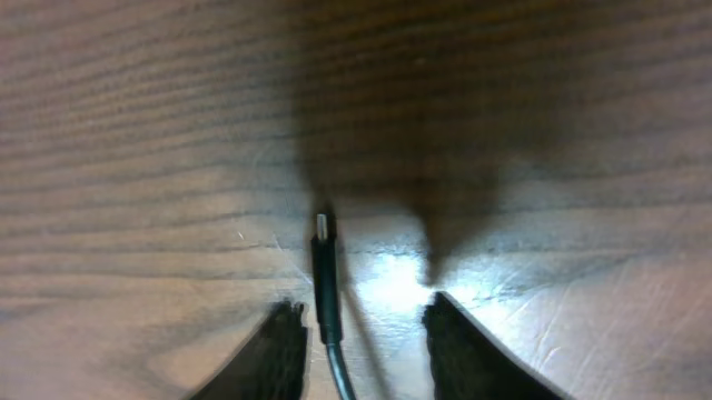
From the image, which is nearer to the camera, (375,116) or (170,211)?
(375,116)

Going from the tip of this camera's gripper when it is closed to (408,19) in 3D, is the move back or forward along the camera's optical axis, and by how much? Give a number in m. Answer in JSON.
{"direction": "back", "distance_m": 0.022}

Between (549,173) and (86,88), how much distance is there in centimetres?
11.6

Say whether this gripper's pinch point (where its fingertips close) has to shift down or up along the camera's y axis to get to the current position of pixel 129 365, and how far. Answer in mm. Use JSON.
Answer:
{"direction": "down", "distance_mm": 30}

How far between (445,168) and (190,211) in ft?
0.234

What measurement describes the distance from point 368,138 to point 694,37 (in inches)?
2.52

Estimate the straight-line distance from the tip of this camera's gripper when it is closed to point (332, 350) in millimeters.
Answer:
13

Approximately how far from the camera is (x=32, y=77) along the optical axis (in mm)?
94

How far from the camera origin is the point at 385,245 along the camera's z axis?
9.6 cm

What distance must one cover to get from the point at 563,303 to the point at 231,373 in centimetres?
8.2

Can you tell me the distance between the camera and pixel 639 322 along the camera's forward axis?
0.301ft

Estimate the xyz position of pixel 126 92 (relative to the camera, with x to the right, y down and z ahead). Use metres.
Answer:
(-0.058, -0.027, 0.091)

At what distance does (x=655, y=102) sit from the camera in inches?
2.81

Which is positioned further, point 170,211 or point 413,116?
point 170,211

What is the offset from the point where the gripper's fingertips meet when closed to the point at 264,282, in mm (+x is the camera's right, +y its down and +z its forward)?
(-27, -9, 14)

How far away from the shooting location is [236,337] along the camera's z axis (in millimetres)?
121

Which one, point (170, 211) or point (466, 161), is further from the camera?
point (170, 211)

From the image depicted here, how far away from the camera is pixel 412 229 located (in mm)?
93

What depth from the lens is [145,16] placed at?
0.082 metres

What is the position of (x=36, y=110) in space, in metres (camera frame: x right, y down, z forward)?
(-0.087, -0.024, 0.098)

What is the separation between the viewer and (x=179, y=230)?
0.107 metres

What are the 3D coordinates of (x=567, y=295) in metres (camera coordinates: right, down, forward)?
(0.056, 0.025, 0.092)

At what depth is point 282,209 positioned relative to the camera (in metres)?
0.097

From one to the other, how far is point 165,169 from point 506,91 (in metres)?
0.088

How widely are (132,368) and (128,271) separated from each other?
0.161ft
